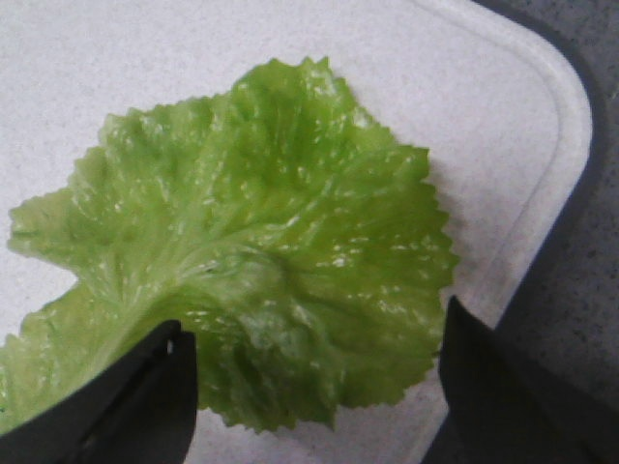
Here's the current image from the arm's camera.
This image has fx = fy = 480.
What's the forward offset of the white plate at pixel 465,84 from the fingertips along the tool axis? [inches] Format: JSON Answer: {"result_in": 2.8}
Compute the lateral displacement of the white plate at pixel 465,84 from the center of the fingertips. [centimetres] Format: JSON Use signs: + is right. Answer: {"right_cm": 5.0}
